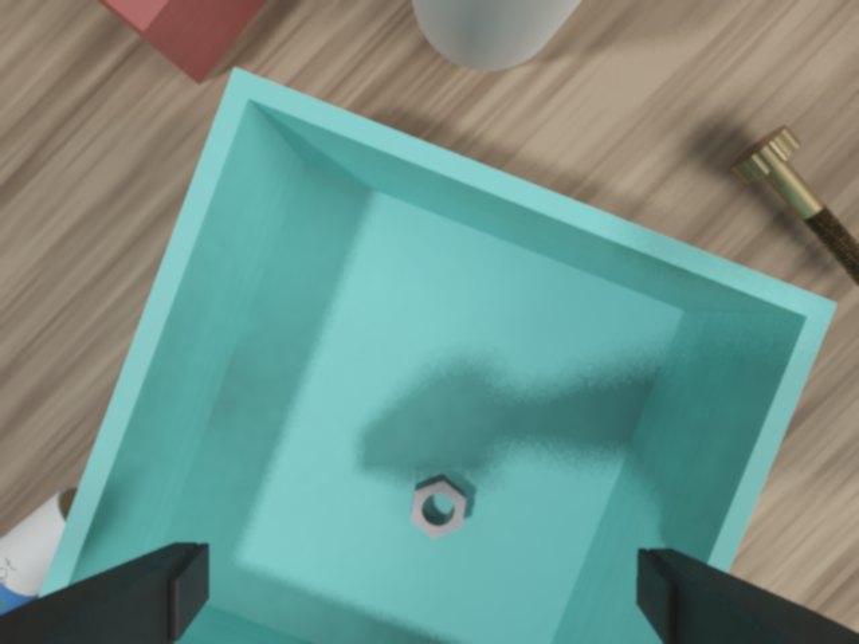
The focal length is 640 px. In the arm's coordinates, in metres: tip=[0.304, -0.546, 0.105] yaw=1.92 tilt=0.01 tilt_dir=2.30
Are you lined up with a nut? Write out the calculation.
Nut: at (438, 522)
Spot straight below the gripper: (422, 480)
Error right in the image ≈ 0.005 m
Error up in the image ≈ -0.012 m
Image right, in the arm's axes = (cos(yaw), sin(yaw)) = (cos(1.92), sin(1.92)) = (-0.342, 0.940)
Image up, in the arm's axes = (-sin(yaw), cos(yaw)) = (-0.940, -0.342)
Move = error right × image right + error up × image up = 0.005 × (-0.342, 0.940) + (-0.012) × (-0.940, -0.342) = (0.010, 0.009) m
New position = tip + move = (0.304, -0.546) + (0.010, 0.009) = (0.314, -0.537) m
Length of the move = √(0.010² + 0.009²) = 0.013 m
Lined up (within 0.02 m)? 0.013 < 0.02, so yes
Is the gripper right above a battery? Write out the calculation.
Battery: at (32, 550)
Spot straight below the gripper: (422, 480)
Error right in the image ≈ -0.115 m
Error up in the image ≈ -0.017 m
Image right, in the arm's axes = (cos(yaw), sin(yaw)) = (cos(1.92), sin(1.92)) = (-0.342, 0.940)
Image up, in the arm's axes = (-sin(yaw), cos(yaw)) = (-0.940, -0.342)
Move = error right × image right + error up × image up = -0.115 × (-0.342, 0.940) + (-0.017) × (-0.940, -0.342) = (0.055, -0.102) m
New position = tip + move = (0.304, -0.546) + (0.055, -0.102) = (0.359, -0.648) m
Length of the move = √(0.055² + (-0.102)²) = 0.116 m
Lined up (within 0.02 m)? 0.116 ≥ 0.02, so no
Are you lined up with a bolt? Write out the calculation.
Bolt: at (797, 193)
Spot straight below the gripper: (422, 480)
Error right in the image ≈ 0.113 m
Error up in the image ≈ 0.092 m
Image right, in the arm's axes = (cos(yaw), sin(yaw)) = (cos(1.92), sin(1.92)) = (-0.342, 0.940)
Image up, in the arm's axes = (-sin(yaw), cos(yaw)) = (-0.940, -0.342)
Move = error right × image right + error up × image up = 0.113 × (-0.342, 0.940) + 0.092 × (-0.940, -0.342) = (-0.125, 0.075) m
New position = tip + move = (0.304, -0.546) + (-0.125, 0.075) = (0.179, -0.471) m
Length of the move = √((-0.125)² + 0.075²) = 0.146 m
Lined up (within 0.02 m)? 0.146 ≥ 0.02, so no
